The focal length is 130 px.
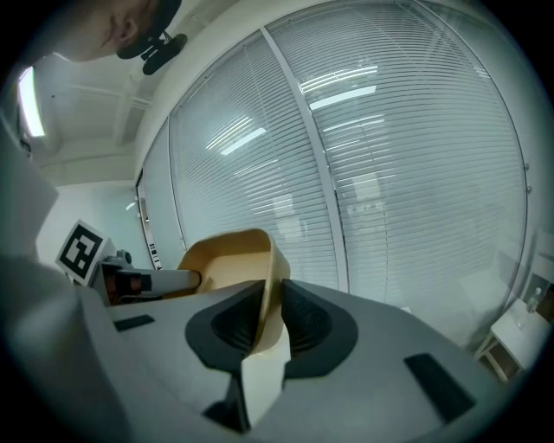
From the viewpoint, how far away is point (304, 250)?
1.666 feet

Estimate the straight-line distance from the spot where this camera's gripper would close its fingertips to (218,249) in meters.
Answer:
0.10

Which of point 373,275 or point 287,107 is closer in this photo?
point 373,275

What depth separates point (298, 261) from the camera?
527 millimetres

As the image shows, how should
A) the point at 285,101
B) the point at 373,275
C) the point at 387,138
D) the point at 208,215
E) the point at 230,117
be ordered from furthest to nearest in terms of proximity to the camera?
the point at 208,215 > the point at 230,117 > the point at 285,101 > the point at 373,275 > the point at 387,138

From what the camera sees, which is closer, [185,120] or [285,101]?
[285,101]

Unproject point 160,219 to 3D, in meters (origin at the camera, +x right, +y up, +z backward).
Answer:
(-1.246, -0.004, -1.121)

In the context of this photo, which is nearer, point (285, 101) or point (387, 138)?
point (387, 138)

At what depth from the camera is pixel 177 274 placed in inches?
4.99

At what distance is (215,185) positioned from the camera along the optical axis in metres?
0.67

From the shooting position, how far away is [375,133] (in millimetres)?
320

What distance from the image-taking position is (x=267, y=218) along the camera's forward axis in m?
0.56

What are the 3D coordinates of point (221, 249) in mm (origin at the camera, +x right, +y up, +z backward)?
(-76, -41, -165)

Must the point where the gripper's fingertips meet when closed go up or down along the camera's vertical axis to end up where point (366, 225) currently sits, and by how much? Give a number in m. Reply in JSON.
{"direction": "up", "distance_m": 0.032}

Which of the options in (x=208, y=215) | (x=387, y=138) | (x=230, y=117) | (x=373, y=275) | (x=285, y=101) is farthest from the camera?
(x=208, y=215)

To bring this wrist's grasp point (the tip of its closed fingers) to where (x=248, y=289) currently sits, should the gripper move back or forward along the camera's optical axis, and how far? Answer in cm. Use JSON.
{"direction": "back", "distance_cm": 2.5}

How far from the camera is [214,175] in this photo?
0.66 meters

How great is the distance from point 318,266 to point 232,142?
69.5cm

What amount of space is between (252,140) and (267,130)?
0.09 m

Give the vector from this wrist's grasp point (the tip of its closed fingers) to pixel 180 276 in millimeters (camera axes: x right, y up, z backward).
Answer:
(-111, -17, -23)

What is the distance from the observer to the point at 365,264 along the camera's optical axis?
0.40 m

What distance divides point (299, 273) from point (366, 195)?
0.40 metres

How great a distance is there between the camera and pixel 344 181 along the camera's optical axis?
15.58 inches

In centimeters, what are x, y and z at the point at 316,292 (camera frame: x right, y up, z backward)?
(2.5, -4.7, -7.6)

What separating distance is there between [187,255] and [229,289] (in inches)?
5.29

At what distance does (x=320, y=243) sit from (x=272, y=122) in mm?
530

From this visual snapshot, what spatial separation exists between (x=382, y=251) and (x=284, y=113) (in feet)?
2.08
